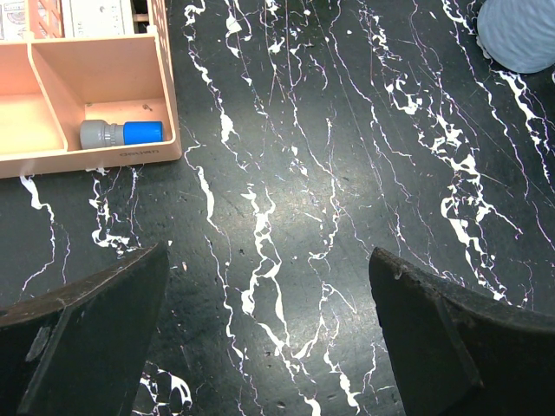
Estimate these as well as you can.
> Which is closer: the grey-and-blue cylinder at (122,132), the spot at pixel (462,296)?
The spot at pixel (462,296).
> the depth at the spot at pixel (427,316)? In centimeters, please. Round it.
About 9 centimeters.
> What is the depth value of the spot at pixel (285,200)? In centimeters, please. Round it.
About 32 centimeters.
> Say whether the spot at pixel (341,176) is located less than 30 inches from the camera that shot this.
Yes.
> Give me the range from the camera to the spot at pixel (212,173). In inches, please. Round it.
About 12 inches.
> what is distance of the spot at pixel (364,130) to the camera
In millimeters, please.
About 339 millimeters.
